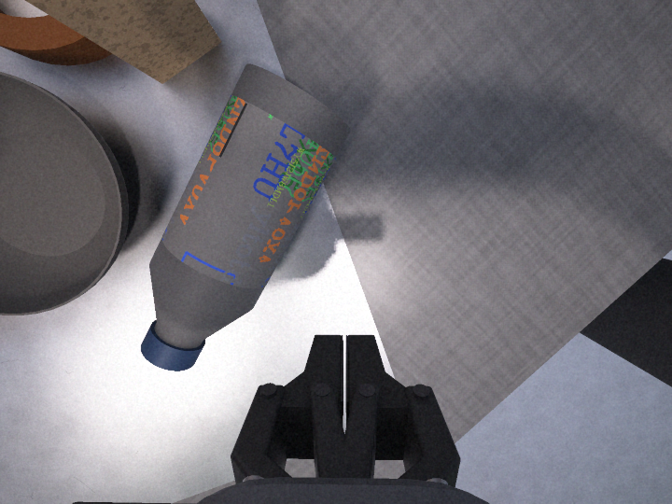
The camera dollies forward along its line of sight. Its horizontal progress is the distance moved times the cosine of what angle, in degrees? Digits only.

77

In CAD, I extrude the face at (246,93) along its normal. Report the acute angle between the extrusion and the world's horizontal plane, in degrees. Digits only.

49

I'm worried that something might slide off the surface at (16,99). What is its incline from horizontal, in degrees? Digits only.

46

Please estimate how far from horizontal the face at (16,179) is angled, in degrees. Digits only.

0

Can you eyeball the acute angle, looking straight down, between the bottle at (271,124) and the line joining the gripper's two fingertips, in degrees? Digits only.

60

